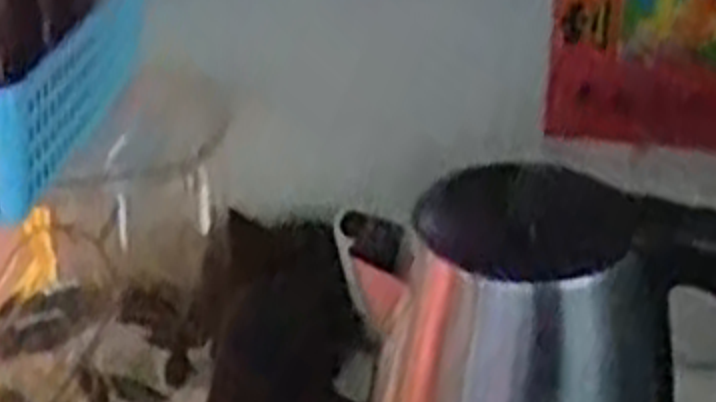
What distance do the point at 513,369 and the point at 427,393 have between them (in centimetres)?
4.4

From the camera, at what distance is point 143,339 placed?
3.240ft

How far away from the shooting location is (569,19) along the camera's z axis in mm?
919

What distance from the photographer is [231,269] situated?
91.2 cm

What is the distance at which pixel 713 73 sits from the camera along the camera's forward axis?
0.972 m

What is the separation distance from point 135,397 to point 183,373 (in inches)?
2.91

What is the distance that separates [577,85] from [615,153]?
0.059 meters

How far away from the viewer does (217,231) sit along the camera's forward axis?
35.69 inches

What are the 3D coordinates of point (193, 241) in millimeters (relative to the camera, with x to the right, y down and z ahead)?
(-113, 27, 928)

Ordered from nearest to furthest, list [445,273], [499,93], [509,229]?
[445,273], [509,229], [499,93]

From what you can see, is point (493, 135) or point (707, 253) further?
point (493, 135)

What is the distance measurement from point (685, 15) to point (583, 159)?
0.432ft

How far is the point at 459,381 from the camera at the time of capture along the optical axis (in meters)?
0.671

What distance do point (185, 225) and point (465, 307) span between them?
0.325 metres

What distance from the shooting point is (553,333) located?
664 mm

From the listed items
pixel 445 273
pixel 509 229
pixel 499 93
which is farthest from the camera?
pixel 499 93

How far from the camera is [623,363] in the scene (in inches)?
27.53

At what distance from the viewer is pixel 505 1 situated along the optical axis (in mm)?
909

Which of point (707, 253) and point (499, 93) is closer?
point (707, 253)

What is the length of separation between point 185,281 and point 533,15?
298mm

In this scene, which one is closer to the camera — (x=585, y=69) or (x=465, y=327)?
(x=465, y=327)

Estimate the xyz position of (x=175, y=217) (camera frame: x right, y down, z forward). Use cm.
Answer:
(-12.5, 1.1, 93.0)

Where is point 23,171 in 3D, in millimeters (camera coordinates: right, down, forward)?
(-173, -15, 698)
